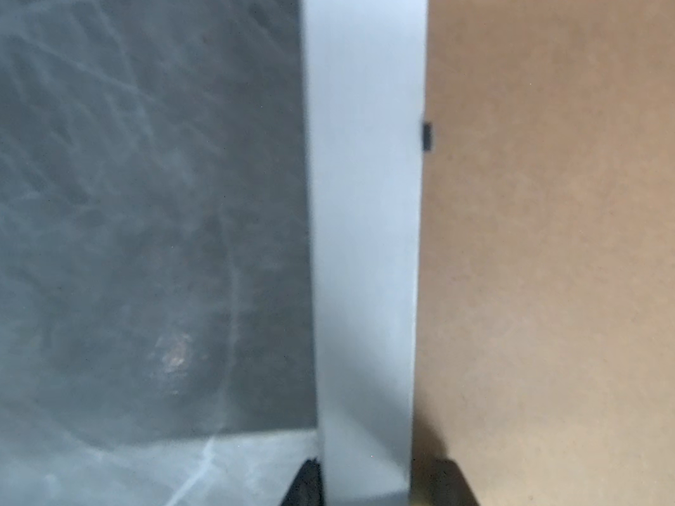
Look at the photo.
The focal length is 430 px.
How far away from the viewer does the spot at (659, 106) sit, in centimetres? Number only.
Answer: 7.0
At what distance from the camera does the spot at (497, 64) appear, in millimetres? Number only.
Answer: 70
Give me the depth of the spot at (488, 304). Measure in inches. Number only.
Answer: 3.4
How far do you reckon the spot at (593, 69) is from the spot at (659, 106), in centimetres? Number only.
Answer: 1.4
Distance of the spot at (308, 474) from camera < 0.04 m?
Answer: No
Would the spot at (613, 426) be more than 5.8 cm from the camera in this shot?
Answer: Yes
